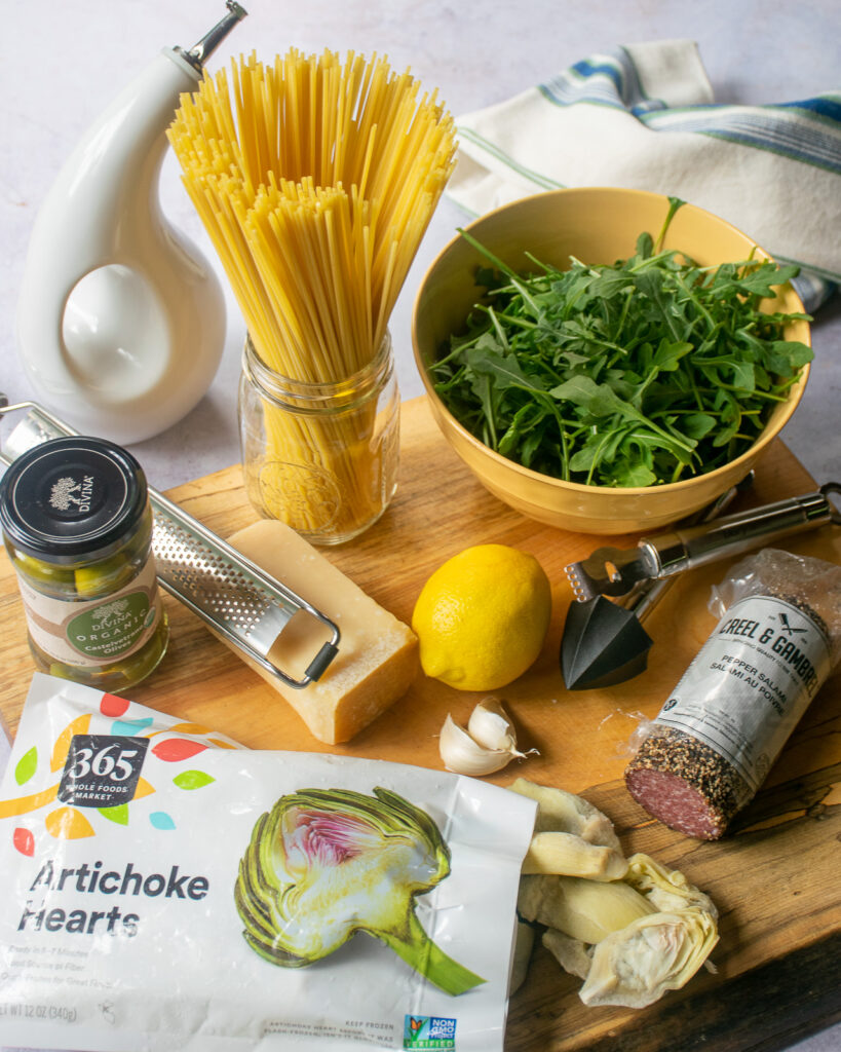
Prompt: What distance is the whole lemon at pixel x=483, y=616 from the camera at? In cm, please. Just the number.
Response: 77.9

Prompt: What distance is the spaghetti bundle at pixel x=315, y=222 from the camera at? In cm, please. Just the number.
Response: 68.4

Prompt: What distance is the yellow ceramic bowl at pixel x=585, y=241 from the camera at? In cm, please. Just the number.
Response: 90.0

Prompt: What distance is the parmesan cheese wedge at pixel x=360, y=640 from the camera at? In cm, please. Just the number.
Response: 78.9

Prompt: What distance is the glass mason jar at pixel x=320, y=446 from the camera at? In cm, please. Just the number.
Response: 80.3

